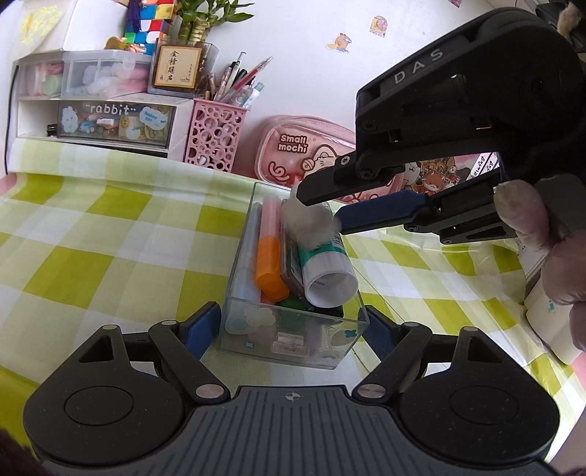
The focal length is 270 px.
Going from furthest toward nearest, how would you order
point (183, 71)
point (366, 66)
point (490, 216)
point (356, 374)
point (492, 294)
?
point (366, 66) > point (492, 294) > point (183, 71) > point (356, 374) > point (490, 216)

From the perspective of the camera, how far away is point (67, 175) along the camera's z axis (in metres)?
0.20

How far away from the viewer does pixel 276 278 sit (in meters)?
0.15

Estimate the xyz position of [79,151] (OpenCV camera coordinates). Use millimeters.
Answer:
(-213, -97, 199)

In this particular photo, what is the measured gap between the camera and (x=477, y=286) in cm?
31.5

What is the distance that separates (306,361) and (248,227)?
3.78 inches

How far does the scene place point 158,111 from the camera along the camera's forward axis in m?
0.22

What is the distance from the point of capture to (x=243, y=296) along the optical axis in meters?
0.13

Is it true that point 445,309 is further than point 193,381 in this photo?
Yes

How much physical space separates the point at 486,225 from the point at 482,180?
0.02 m

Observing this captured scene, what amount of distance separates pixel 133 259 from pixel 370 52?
44.1cm

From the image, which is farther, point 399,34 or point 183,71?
point 399,34

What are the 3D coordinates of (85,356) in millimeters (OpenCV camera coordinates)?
(-66, 35, 63)

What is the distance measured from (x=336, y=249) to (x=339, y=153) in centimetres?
23.8

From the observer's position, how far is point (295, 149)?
0.34 metres

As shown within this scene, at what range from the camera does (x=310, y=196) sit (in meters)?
0.13

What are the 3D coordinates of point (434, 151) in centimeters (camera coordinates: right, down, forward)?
(5.4, -3.6, 8.9)

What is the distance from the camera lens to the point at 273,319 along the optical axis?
0.397 ft

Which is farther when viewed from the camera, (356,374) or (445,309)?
(445,309)

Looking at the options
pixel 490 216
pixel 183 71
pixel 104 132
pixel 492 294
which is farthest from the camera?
pixel 492 294

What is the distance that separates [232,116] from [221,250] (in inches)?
7.86

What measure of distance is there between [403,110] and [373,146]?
0.03m

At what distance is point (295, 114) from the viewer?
396 mm
